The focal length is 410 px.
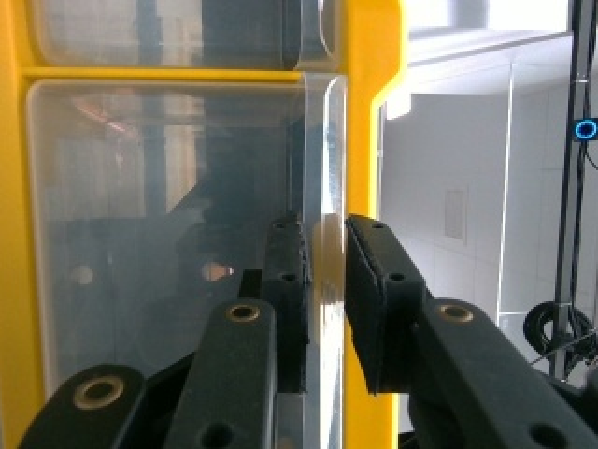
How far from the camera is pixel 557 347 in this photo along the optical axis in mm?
1547

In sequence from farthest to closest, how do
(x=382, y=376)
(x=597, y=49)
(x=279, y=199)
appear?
(x=597, y=49), (x=279, y=199), (x=382, y=376)

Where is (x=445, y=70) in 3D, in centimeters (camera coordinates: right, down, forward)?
(62.3, -65.6, 173.4)

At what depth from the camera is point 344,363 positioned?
0.312 ft

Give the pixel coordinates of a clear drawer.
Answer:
[176,204]

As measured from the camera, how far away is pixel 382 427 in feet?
0.321

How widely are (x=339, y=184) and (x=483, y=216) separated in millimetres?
2085

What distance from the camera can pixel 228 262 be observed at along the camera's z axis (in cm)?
10.5

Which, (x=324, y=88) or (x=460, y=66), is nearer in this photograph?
(x=324, y=88)

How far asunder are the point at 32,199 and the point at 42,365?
0.043 metres

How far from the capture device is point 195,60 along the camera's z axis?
0.092 metres

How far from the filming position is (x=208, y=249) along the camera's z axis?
10.3cm

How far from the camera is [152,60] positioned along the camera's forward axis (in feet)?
0.308

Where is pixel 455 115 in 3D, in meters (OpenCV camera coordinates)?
(0.777, -0.545, 2.034)

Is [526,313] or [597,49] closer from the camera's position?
[597,49]

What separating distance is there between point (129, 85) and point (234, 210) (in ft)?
0.121

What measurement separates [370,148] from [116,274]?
0.067 metres

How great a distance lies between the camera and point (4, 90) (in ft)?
0.326
